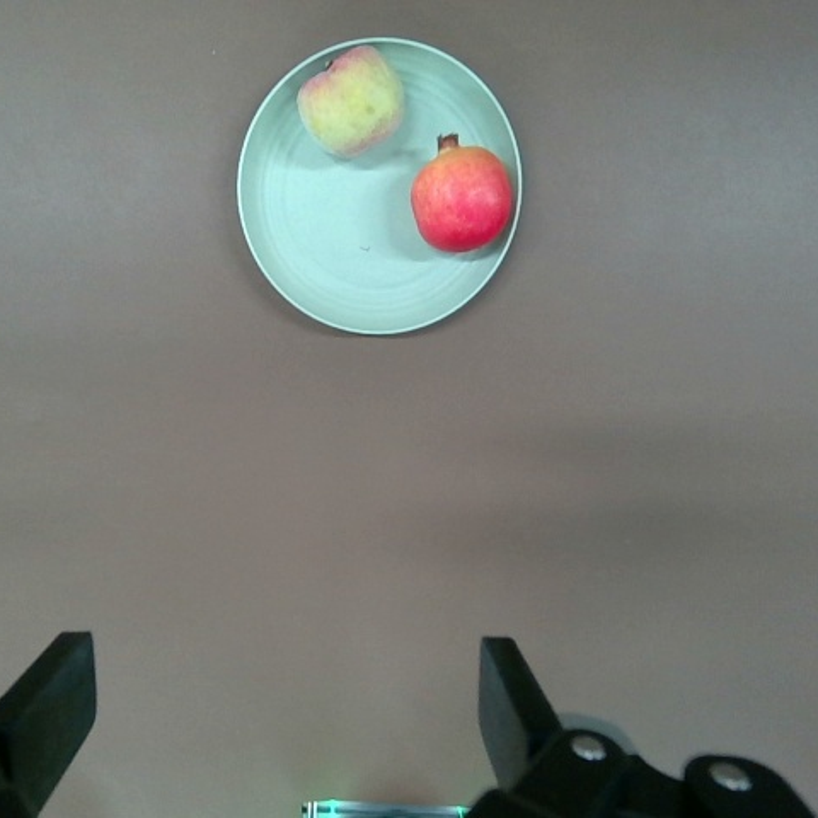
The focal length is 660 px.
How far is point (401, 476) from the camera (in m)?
0.599
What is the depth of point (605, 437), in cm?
58.7
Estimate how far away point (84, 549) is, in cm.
62.1
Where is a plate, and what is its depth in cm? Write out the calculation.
Location: (334, 239)
Opposite edges: (379, 38), (379, 333)
Size in the image = 333 - 38 = 295 px
Real size ≈ 22.9 cm
Depth = focal length * real size / size in the image = 660 * 22.9 / 295 = 51.2 cm
